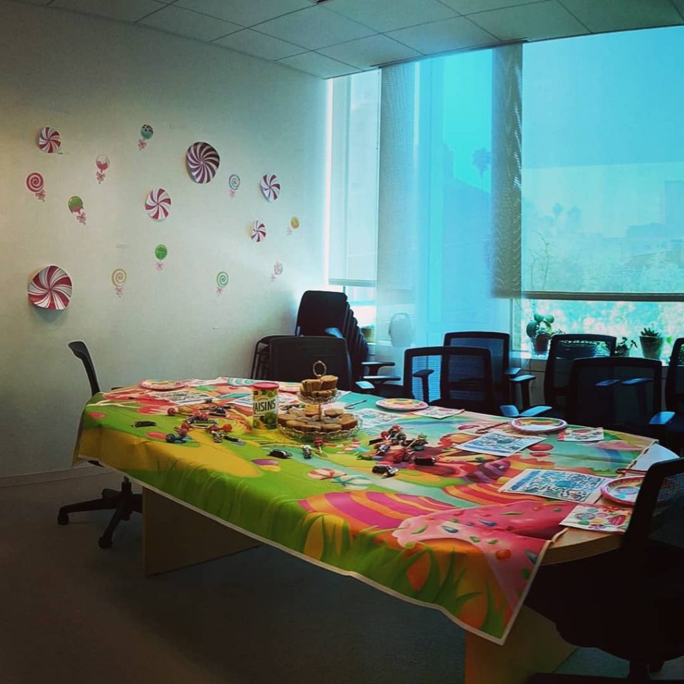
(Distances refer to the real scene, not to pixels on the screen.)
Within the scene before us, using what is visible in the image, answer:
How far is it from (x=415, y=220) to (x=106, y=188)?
2.32 metres

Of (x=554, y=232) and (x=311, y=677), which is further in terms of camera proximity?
(x=554, y=232)

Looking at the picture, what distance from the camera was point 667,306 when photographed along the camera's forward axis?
4.75m

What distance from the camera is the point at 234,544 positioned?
340cm

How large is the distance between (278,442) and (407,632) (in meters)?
0.90

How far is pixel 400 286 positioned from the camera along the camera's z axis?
18.5 ft

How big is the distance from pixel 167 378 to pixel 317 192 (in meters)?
2.15

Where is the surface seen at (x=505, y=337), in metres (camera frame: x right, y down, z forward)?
(1.09, -0.03, 4.66)

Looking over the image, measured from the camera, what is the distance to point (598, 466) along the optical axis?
2170mm

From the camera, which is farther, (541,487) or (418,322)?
(418,322)

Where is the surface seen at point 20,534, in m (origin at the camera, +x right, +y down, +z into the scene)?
(-1.65, 0.99, 3.59)

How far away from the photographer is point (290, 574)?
10.4ft

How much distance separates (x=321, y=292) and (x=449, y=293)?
1054 mm

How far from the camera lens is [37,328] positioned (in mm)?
4492

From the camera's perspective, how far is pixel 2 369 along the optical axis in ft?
14.3

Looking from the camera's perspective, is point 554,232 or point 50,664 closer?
point 50,664

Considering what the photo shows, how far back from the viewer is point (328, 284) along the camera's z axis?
6324 mm

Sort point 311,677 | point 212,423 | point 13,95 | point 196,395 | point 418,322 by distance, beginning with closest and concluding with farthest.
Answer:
point 311,677 < point 212,423 < point 196,395 < point 13,95 < point 418,322

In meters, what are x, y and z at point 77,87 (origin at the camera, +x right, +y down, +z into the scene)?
(-1.72, -1.66, 4.55)

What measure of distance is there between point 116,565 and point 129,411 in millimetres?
789

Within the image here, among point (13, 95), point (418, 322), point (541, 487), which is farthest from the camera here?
point (418, 322)

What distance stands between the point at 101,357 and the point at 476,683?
370 centimetres

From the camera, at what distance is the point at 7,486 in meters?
4.40
